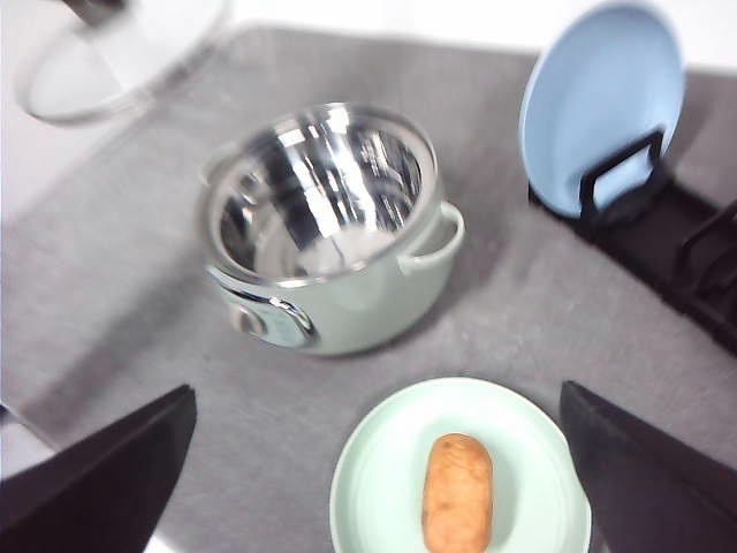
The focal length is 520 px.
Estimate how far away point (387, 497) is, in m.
0.434
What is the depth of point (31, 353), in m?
0.632
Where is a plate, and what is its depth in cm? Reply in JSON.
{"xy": [541, 506], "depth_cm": 40.4}
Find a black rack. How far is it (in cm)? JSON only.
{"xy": [661, 230], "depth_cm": 53.3}
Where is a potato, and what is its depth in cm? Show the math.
Pixel: (456, 504)
Endpoints: (424, 493), (491, 493)
Apparent span = 491 - 424 = 67 px
Real span ≈ 4.9 cm
Distance = focal length × real span / apparent span = 520 × 4.9 / 67 = 38.0 cm
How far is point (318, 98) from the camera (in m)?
0.838
